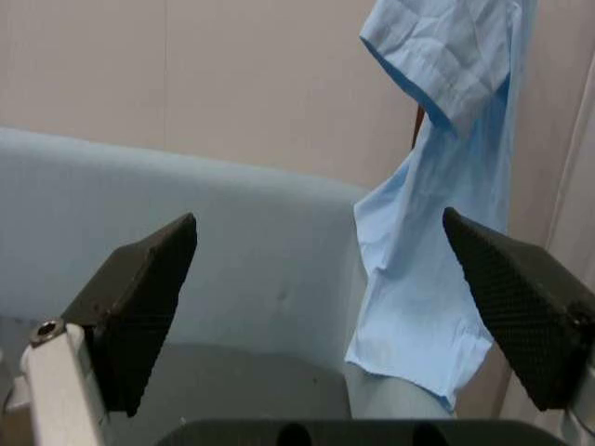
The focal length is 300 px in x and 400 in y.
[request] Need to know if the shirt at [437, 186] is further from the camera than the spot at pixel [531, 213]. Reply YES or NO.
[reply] NO
